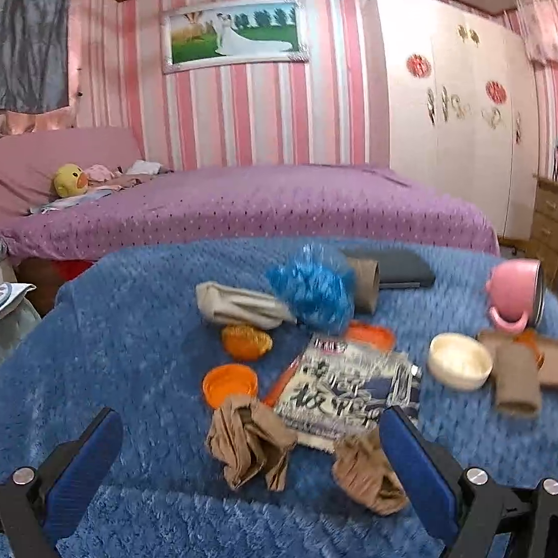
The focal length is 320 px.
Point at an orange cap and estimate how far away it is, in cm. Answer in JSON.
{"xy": [230, 385], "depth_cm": 22.7}
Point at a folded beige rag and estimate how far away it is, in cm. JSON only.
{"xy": [239, 307], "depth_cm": 26.4}
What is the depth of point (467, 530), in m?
0.043
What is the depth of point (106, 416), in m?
0.095
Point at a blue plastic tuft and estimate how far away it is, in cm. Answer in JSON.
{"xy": [313, 292], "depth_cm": 25.4}
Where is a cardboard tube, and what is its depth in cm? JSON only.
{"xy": [366, 285], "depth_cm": 28.7}
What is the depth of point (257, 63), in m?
2.086
